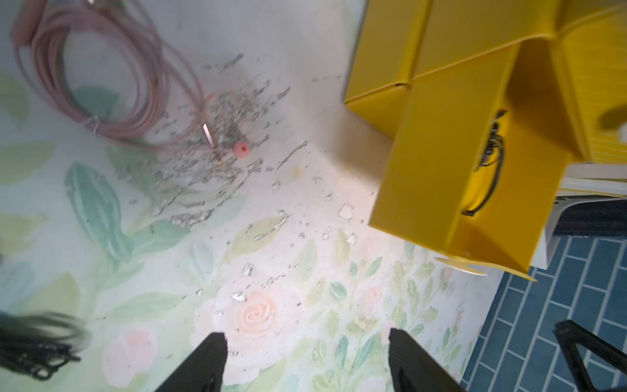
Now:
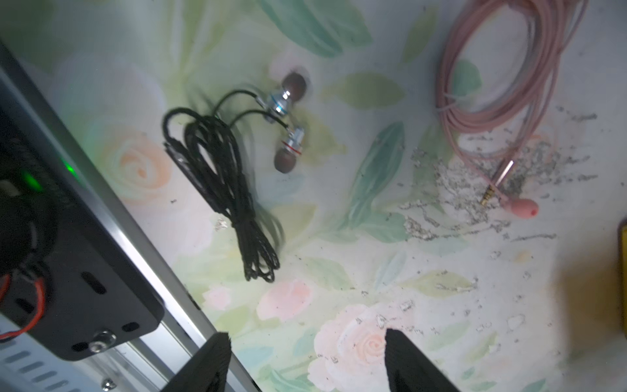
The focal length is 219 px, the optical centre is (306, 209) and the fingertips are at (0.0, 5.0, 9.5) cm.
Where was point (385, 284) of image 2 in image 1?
[210, 271]
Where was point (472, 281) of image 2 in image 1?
[279, 214]
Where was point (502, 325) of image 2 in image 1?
[340, 221]
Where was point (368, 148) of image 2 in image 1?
[68, 199]
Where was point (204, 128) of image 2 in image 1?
out of view
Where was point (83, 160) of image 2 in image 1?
out of view
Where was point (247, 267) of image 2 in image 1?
[36, 375]
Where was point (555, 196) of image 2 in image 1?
[275, 120]
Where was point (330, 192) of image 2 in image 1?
[71, 253]
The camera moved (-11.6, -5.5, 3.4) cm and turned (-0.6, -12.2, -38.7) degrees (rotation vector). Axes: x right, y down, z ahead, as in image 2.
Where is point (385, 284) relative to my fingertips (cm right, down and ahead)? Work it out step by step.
In image 1: (210, 271)
Lens distortion: small
Without the rotation = (210, 271) rotated by (0.6, 12.2, 38.7) degrees = (244, 211)
Disparity in x = 244 - 385 = -141 px
Pixels from centre = 244 - 306 = -62 px
Depth = (focal length × move right - pixels from centre × move ahead) / disparity = (219 × (-11.6) - (-62) × 3.4) / (-141) = (-2540.4 - (-210.8)) / (-141) = -2329.6 / (-141) = 16.5 cm
Right of the camera ≈ 6.0 cm
Down from the camera ≈ 5.2 cm
From the fingertips = (right, down, depth) - fingertips = (6.0, 5.2, 16.5) - (0.0, 5.0, 9.5) = (6.0, 0.2, 7.0) cm
Between the fingers? no
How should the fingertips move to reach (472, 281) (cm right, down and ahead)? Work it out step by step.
In image 1: (279, 214)
Lens distortion: small
Without the rotation = (279, 214) rotated by (0.6, 12.2, 38.7) degrees = (326, 209)
Disparity in x = 326 - 472 = -146 px
Pixels from centre = 326 - 306 = 20 px
Depth = (focal length × move right - pixels from centre × move ahead) / disparity = (219 × (-11.6) - 20 × 3.4) / (-146) = (-2540.4 - 68) / (-146) = -2608.4 / (-146) = 17.9 cm
Right of the camera ≈ 13.6 cm
Down from the camera ≈ 5.4 cm
From the fingertips = (right, down, depth) - fingertips = (13.6, 5.4, 17.9) - (0.0, 5.0, 9.5) = (13.6, 0.4, 8.4) cm
Between the fingers? no
